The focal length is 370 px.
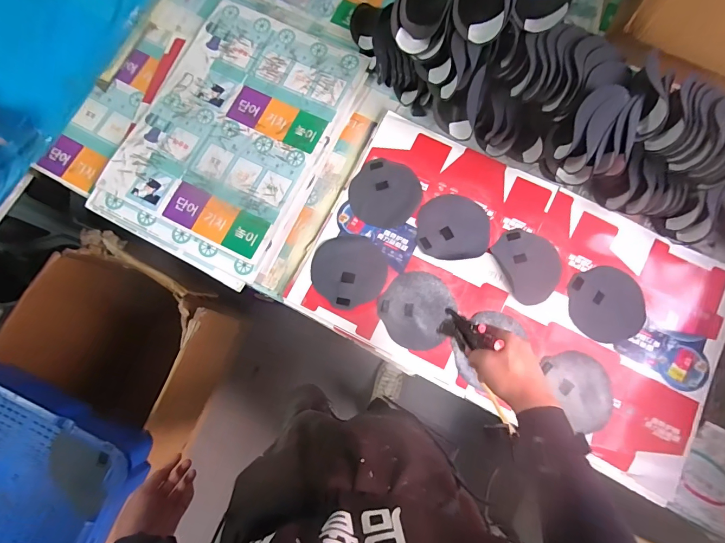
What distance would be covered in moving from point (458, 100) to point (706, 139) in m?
0.413

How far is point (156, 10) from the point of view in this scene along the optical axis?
91.2cm

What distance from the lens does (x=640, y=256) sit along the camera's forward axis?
77.3 cm

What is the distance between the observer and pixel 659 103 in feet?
2.146

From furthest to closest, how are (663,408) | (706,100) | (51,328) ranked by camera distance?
(51,328), (663,408), (706,100)

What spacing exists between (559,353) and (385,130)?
0.572 metres

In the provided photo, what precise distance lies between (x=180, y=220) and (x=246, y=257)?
0.559ft

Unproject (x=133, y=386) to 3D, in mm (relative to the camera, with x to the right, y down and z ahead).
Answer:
(-741, 370, 1169)

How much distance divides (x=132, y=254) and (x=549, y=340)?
1.011m

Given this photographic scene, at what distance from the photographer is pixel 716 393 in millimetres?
724

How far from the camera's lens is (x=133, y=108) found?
850 mm

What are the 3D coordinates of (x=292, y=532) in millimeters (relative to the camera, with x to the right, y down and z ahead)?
(-56, 206, 290)

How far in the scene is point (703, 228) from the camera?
2.366ft

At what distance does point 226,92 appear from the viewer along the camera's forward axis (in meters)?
0.843

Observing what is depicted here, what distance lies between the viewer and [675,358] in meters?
0.743

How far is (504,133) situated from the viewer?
2.484 feet

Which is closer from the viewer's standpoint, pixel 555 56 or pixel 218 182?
pixel 555 56

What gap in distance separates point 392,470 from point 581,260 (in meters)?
0.586

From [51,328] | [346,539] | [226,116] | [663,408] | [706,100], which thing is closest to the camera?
[346,539]

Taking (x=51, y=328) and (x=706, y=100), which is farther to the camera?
(x=51, y=328)

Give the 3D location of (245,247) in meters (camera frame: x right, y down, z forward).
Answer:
(-0.242, -0.050, 0.755)

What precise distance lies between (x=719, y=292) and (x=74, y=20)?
160.9cm

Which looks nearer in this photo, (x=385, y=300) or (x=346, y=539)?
(x=346, y=539)
